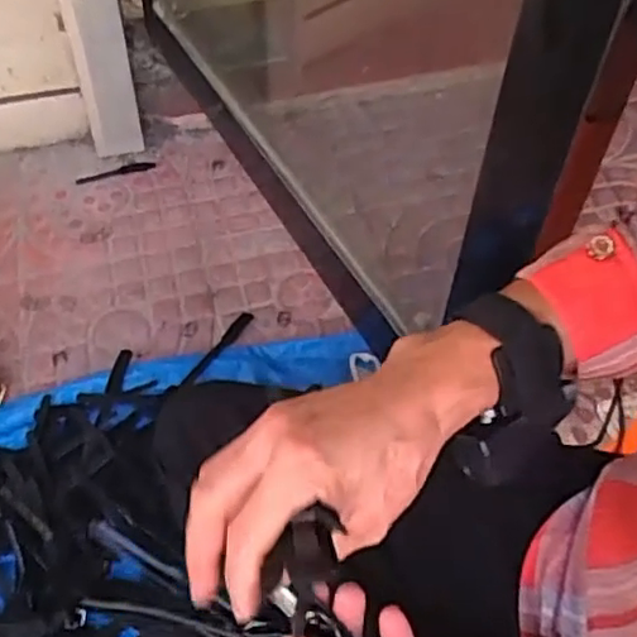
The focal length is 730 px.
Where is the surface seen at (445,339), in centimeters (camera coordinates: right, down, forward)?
(6.0, 0.7, 35.9)

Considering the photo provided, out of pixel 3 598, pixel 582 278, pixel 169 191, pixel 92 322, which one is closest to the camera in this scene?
pixel 582 278

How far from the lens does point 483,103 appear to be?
1245 mm

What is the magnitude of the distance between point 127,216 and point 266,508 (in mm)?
836

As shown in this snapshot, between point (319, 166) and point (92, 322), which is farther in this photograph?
point (319, 166)

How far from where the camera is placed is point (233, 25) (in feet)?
4.205

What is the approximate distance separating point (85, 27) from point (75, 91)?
0.488ft

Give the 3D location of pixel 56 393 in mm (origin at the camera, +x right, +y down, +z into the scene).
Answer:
(-317, 85, 873)

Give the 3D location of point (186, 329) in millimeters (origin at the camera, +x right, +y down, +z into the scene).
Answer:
(-176, 8, 954)

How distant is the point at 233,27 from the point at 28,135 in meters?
0.438

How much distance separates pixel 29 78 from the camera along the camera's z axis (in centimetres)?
103.5

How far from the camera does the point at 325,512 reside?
0.317 meters

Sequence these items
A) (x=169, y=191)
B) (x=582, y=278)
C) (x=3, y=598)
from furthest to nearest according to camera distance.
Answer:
(x=169, y=191) > (x=3, y=598) > (x=582, y=278)

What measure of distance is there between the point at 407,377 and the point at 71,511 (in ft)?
1.816

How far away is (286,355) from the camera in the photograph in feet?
3.123

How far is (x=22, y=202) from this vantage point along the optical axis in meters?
1.068

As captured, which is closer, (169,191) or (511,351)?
(511,351)

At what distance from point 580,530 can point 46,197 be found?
2.978 ft

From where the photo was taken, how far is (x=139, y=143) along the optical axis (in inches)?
44.35

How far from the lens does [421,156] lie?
122.5 centimetres

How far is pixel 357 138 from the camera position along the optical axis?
1.204 meters

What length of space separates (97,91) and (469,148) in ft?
2.014

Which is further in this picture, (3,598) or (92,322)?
(92,322)
